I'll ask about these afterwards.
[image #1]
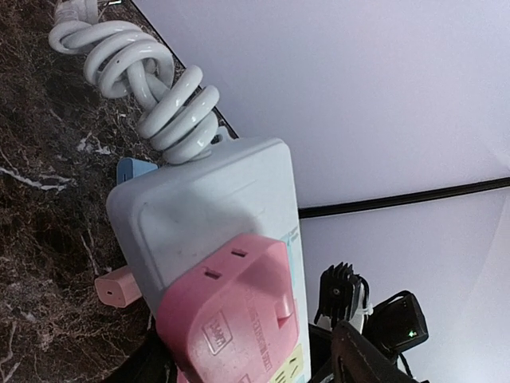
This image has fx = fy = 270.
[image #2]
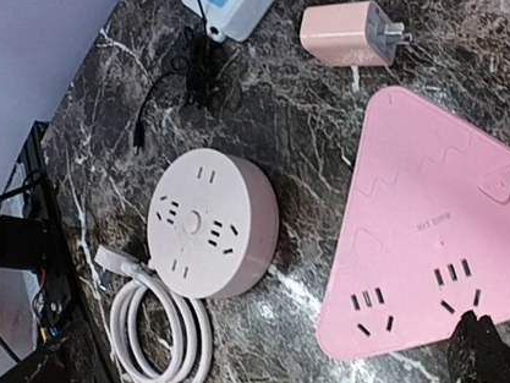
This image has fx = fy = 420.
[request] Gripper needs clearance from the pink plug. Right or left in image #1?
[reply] Right
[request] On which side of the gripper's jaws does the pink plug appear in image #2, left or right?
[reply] Right
